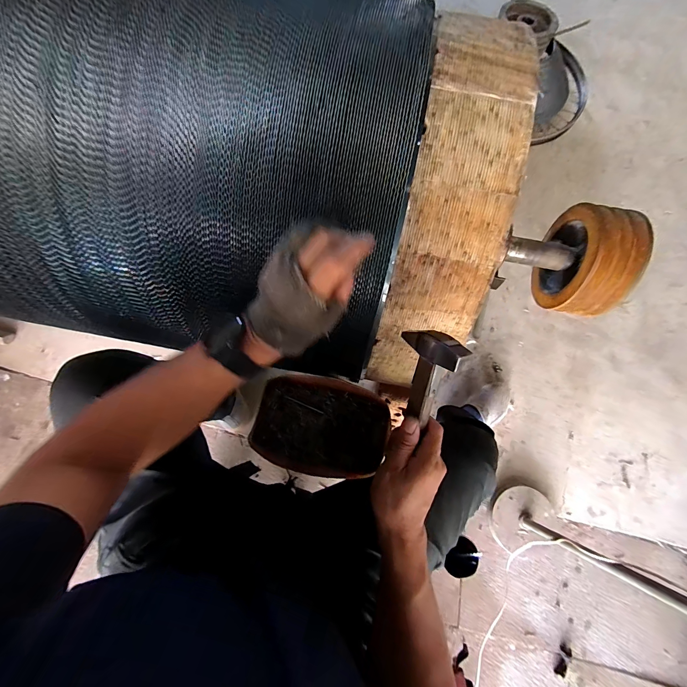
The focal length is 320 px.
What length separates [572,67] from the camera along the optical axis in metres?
1.177

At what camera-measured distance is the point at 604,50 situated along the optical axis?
1354mm

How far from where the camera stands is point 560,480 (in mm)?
877

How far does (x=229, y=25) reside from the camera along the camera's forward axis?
1.087ft

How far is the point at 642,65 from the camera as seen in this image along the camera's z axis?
4.438 ft

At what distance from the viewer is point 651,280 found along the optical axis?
3.551ft

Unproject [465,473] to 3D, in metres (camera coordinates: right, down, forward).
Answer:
(0.170, 0.182, 0.448)

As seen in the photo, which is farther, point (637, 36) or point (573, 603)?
point (637, 36)

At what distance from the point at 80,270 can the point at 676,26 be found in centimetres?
248.5

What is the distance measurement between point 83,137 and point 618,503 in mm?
1322

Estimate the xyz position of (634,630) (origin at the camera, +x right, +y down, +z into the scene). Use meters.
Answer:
(0.703, 0.692, 0.772)

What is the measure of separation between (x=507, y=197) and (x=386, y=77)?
6.93 inches

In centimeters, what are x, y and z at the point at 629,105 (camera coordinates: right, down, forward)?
(115.3, -95.8, 128.7)

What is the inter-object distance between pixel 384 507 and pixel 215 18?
54.8 cm

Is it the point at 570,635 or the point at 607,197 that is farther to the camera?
the point at 607,197

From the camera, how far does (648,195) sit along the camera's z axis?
113.1 cm

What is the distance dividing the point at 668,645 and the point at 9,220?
1510 mm

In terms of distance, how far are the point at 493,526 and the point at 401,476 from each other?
2.227 feet

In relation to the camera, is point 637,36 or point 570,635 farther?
point 637,36

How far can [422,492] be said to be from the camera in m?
0.339

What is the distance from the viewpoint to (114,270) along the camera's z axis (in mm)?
406

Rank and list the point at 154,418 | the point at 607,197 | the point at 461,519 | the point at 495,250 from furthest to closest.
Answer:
the point at 607,197 > the point at 461,519 > the point at 495,250 > the point at 154,418

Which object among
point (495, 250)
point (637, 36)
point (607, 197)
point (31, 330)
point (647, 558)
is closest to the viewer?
point (495, 250)
